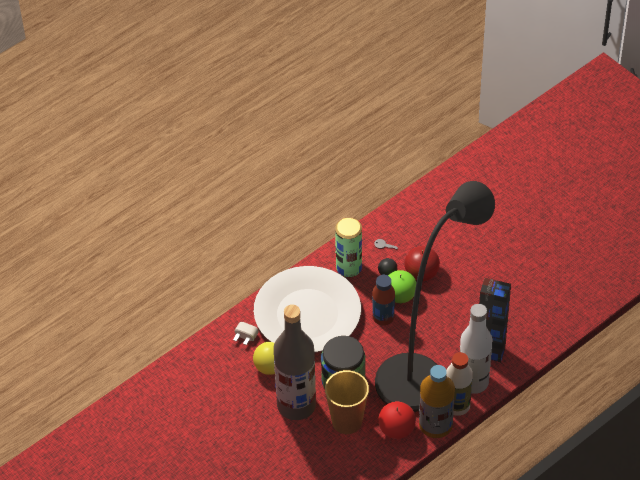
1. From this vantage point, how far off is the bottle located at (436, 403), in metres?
3.73 m
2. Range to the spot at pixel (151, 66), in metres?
5.46 m
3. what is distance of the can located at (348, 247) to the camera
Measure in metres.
3.99 m
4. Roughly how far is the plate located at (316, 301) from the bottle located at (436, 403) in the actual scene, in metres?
0.41 m
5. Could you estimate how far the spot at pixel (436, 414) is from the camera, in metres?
3.76 m
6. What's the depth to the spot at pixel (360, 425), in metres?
3.83 m
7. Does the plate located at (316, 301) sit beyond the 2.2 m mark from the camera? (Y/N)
Y
